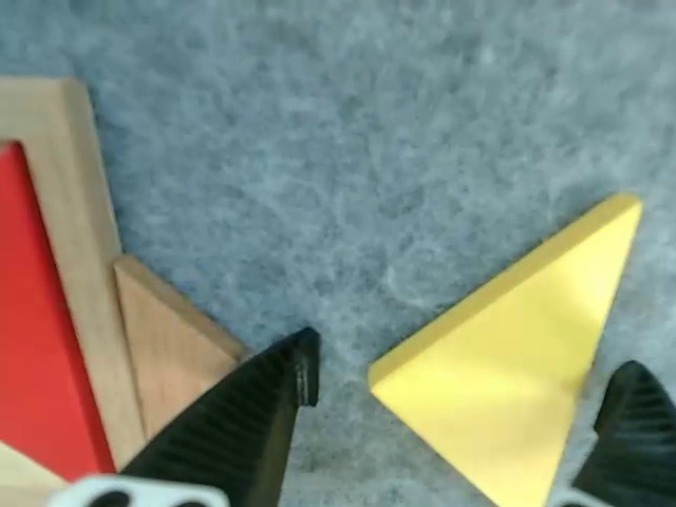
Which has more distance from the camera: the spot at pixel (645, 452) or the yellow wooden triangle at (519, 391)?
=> My answer is the yellow wooden triangle at (519, 391).
